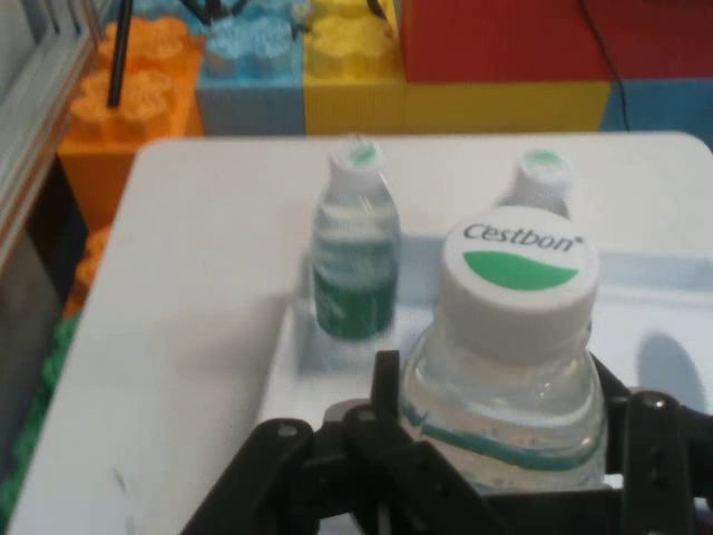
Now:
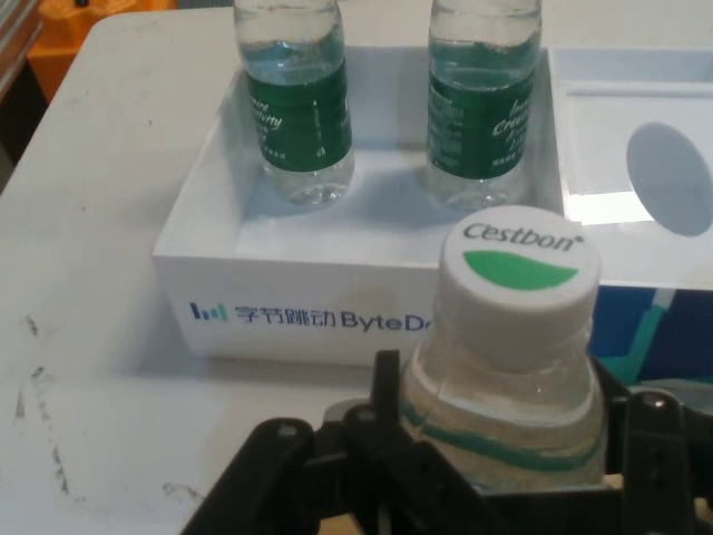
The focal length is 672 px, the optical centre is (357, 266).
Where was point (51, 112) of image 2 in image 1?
[110, 249]
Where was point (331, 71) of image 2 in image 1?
[390, 271]
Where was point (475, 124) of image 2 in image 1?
hidden
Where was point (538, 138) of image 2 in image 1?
hidden
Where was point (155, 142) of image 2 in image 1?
[211, 285]
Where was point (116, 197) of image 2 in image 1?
[182, 346]
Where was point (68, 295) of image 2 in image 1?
[150, 451]
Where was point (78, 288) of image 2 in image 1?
[158, 443]
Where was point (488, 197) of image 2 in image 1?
hidden
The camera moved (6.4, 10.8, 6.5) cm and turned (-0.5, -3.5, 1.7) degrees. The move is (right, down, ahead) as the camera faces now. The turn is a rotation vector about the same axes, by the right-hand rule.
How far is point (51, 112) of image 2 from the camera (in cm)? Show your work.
Match in image 1: (110, 249)
Lens distortion: small
With the camera's turn undone = (110, 249) rotated by (0.5, 3.5, -1.7) degrees = (155, 250)
Parallax in y = 250 − 112 = 138 px
Pixels from centre = 250 − 266 = -16 px
Depth = (focal length × move down − pixels from centre × move ahead) / parallax = (672 × 10.8 − (-16) × 6.5) / 138 = (7257.6 − (-104)) / 138 = 7361.6 / 138 = 53.3 cm
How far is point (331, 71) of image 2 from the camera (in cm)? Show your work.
Match in image 1: (390, 271)
Lens distortion: small
With the camera's turn undone = (390, 271) rotated by (0.5, 3.5, -1.7) degrees = (431, 264)
Parallax in y = 264 − 71 = 193 px
Pixels from centre = 264 − 266 = -2 px
Depth = (focal length × move down − pixels from centre × move ahead) / parallax = (672 × 10.8 − (-2) × 6.5) / 193 = (7257.6 − (-13)) / 193 = 7270.6 / 193 = 37.7 cm
